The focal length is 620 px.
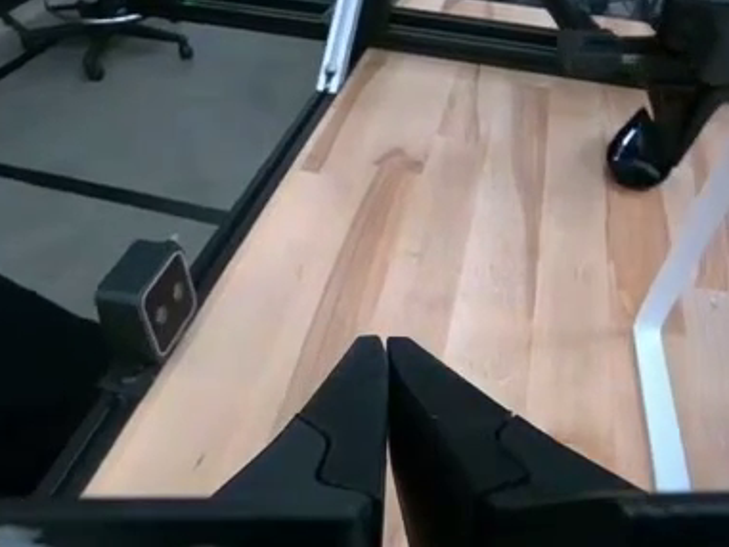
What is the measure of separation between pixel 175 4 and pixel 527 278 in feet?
1.667

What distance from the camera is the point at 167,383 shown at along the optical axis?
31.6cm

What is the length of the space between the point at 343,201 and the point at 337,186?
0.063 ft

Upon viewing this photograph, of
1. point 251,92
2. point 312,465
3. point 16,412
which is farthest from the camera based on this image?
point 251,92

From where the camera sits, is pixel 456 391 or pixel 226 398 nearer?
pixel 456 391

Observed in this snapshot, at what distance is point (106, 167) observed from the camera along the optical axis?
187.6cm

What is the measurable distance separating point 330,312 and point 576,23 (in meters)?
0.392

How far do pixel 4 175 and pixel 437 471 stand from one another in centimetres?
208.4

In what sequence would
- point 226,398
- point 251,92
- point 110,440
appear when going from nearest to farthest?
point 110,440 < point 226,398 < point 251,92

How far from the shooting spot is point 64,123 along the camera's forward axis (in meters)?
2.055

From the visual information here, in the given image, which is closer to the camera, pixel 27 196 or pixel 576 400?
pixel 576 400

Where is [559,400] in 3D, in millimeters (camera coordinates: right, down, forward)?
(100, 65, 326)

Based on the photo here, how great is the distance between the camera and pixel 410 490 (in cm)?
8.9

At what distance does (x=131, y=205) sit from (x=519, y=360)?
5.263ft

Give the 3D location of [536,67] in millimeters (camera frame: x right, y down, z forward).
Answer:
(168, -201, 613)

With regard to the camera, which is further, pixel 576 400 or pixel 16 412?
pixel 16 412

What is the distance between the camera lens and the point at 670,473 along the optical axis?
0.978 ft

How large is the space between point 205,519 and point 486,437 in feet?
0.142

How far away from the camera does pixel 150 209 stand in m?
1.733

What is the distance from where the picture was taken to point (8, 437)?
525mm

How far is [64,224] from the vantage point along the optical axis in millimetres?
1664

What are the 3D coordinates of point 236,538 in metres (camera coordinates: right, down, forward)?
(-0.007, 0.014, 0.034)

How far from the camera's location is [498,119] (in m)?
0.541
